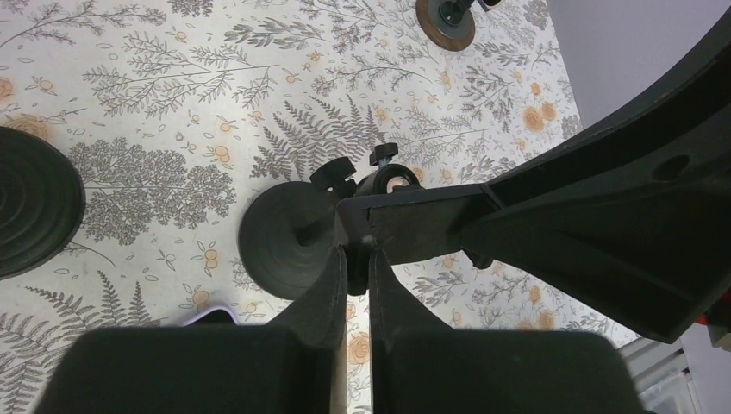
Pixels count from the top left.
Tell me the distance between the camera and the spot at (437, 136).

17.9 inches

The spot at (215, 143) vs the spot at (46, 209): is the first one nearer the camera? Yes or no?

no

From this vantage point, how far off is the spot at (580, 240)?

5.1 inches

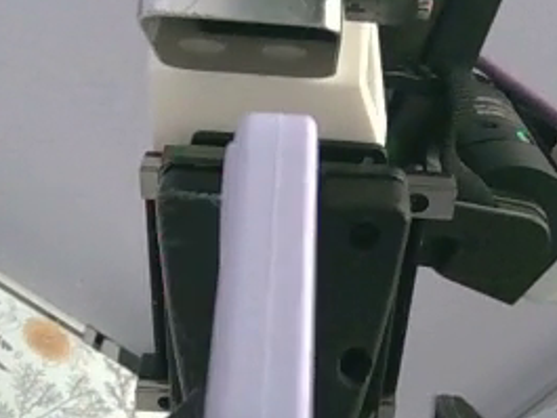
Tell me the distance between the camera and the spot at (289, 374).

4.1 inches

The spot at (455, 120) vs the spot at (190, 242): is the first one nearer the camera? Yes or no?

no

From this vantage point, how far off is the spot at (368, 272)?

8.5 inches

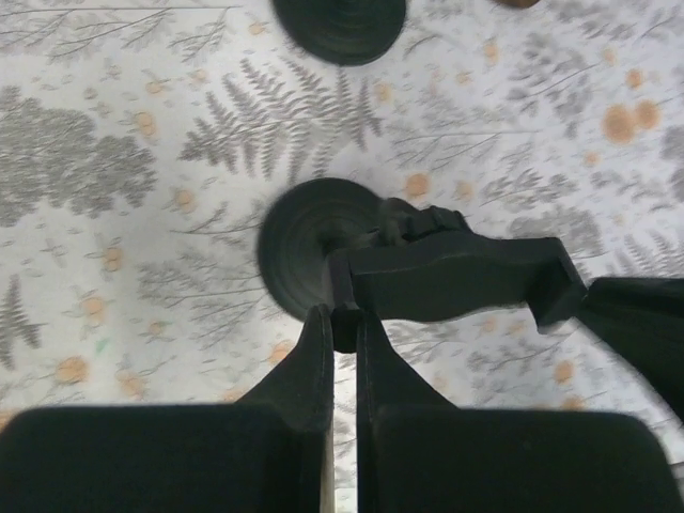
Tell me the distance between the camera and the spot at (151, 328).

12.6 inches

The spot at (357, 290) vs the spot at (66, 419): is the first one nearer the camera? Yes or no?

no

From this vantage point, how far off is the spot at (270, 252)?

13.2 inches

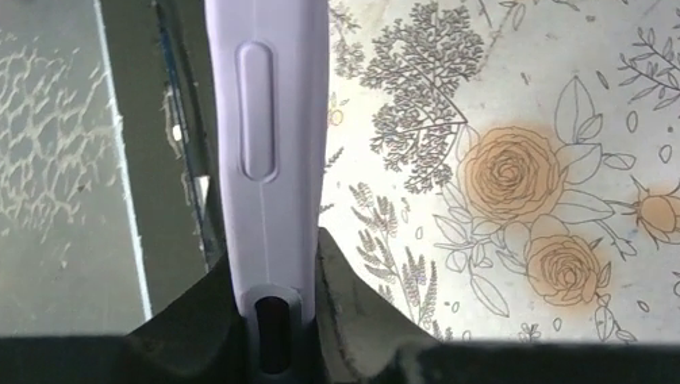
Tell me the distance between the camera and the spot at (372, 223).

10.9 inches

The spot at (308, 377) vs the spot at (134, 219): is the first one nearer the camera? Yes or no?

yes

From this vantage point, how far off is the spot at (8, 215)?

19.0 inches

